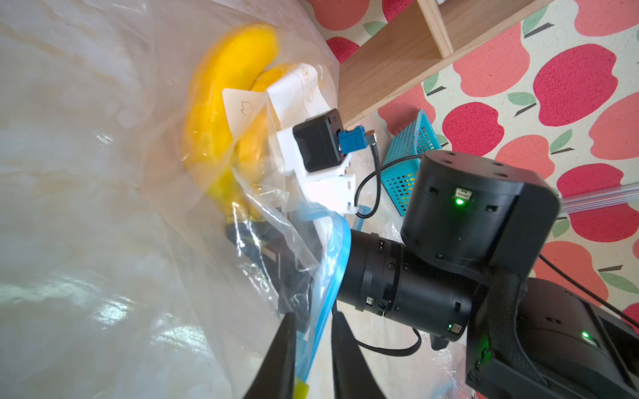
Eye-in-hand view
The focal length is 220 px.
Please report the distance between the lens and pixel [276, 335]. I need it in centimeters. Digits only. 7.8
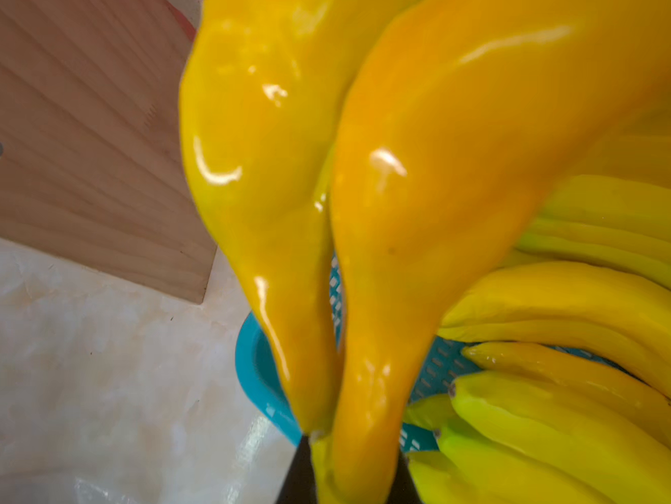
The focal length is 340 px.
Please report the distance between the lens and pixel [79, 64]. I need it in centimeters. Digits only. 20.0
